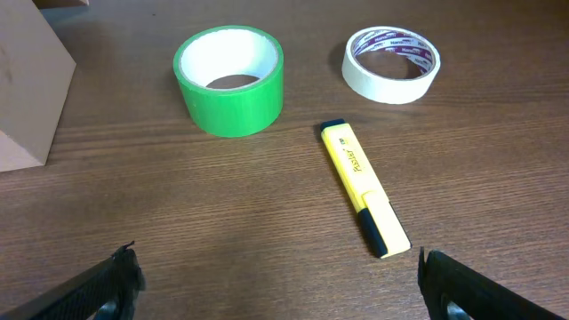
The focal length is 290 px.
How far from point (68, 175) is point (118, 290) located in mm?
194

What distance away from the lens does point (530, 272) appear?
18.9 cm

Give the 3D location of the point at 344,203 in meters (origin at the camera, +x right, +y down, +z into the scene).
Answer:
(0.047, 0.033, 0.218)

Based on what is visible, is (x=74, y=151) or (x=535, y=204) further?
(x=74, y=151)

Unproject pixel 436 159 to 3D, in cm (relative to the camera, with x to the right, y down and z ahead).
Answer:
(13.0, 0.1, 24.0)

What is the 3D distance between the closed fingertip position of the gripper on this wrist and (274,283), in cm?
10.2

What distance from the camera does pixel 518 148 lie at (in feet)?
0.809

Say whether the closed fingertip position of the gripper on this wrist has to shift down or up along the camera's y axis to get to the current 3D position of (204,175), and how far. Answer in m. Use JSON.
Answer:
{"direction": "up", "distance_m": 0.022}

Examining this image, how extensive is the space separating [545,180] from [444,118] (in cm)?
9.0

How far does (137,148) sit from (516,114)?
0.347 meters

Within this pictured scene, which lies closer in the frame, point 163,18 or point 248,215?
point 248,215

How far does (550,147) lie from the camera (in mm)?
248

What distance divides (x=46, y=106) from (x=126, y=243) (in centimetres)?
14.2

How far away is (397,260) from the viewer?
19.4 centimetres

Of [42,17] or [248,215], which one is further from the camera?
[42,17]

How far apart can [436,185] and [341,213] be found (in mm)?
82

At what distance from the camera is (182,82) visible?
0.220 m

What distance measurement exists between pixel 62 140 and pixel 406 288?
0.297 metres

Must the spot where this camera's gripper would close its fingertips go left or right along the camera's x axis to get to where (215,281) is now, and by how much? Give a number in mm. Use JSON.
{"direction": "left", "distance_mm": 43}

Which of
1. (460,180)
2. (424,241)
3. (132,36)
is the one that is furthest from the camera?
(132,36)

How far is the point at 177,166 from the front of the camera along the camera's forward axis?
0.235 metres

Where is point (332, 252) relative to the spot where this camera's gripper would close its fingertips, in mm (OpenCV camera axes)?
(34, 29, 102)

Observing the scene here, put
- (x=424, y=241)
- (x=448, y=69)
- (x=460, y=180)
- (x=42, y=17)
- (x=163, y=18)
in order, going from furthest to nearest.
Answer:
(x=163, y=18), (x=448, y=69), (x=42, y=17), (x=460, y=180), (x=424, y=241)

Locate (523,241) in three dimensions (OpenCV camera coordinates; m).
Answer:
(0.170, 0.058, 0.201)

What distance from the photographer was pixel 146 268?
19.0cm

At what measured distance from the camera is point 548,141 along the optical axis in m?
0.251

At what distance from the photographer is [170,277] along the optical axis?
0.614 ft
